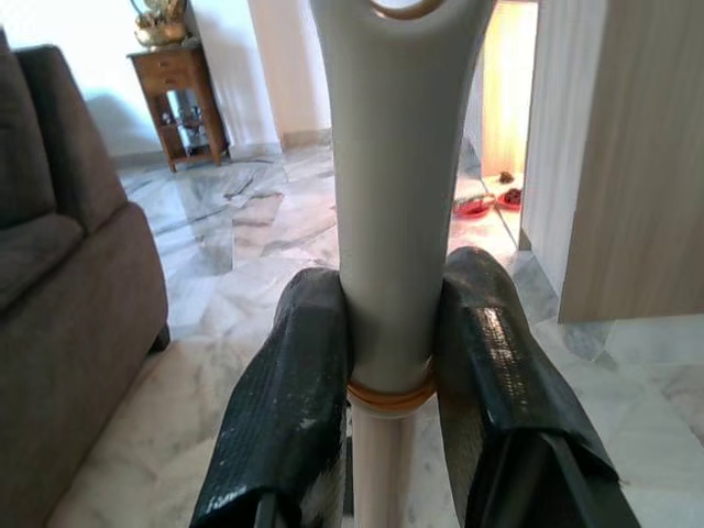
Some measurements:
Point (623, 355) closer than 700 mm to the lens? -> no
Point (640, 33) closer than 600 mm to the lens? -> no
Point (563, 36) closer than 600 mm to the lens? -> no
Point (547, 42) closer than 600 mm to the lens? -> no
Point (46, 132) closer than 2000 mm to the lens? -> yes
Point (607, 358) closer than 1800 mm to the lens? -> yes
